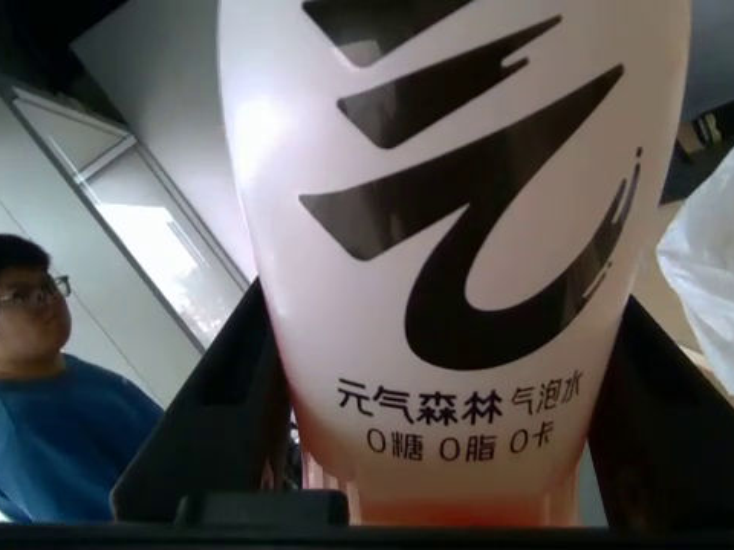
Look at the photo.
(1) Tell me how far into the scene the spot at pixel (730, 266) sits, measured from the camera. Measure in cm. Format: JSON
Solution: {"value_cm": 40}
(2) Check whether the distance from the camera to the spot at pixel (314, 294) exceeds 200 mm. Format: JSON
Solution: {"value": false}
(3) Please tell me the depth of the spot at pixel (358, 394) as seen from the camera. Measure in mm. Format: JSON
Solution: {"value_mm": 75}
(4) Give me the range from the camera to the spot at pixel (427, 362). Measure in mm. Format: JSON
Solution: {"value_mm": 70}
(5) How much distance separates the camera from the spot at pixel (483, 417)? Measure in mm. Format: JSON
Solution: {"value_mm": 75}
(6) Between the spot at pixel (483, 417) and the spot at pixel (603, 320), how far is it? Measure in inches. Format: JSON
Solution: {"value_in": 1}
